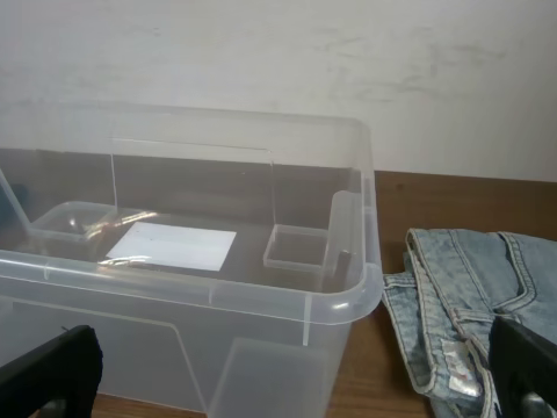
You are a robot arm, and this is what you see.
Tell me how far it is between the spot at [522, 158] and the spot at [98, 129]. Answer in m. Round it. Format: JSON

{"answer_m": 0.61}

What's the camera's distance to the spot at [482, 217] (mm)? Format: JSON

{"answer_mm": 494}

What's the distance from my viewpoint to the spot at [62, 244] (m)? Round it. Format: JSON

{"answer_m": 0.41}

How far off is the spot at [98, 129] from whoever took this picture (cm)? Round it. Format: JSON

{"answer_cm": 43}

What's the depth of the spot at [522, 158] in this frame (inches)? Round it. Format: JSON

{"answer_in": 23}

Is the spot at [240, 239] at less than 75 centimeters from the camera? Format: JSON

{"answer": true}

